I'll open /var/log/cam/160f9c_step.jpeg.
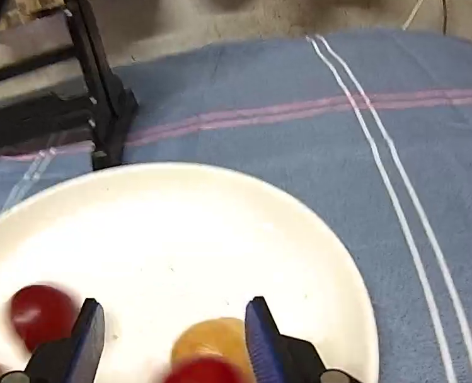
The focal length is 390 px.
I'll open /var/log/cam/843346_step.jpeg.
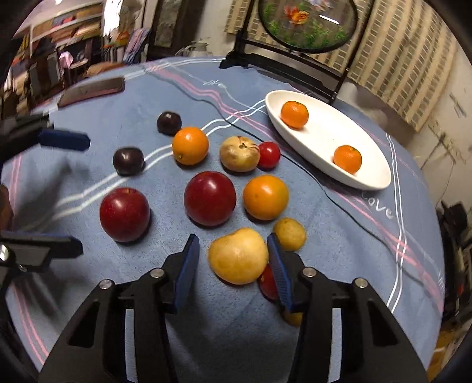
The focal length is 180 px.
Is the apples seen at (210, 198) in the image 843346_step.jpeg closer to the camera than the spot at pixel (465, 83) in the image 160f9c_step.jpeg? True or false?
true
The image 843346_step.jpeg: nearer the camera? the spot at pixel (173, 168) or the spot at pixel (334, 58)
the spot at pixel (173, 168)
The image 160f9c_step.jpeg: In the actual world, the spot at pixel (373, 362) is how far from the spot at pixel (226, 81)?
~327mm
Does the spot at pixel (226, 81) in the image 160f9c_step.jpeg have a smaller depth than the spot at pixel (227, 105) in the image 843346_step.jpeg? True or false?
false
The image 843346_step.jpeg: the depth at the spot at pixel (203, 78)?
~353mm
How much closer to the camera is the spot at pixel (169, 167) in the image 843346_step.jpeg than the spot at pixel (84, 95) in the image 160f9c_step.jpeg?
163mm
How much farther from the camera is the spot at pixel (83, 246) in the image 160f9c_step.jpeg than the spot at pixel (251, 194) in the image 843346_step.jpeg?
91mm
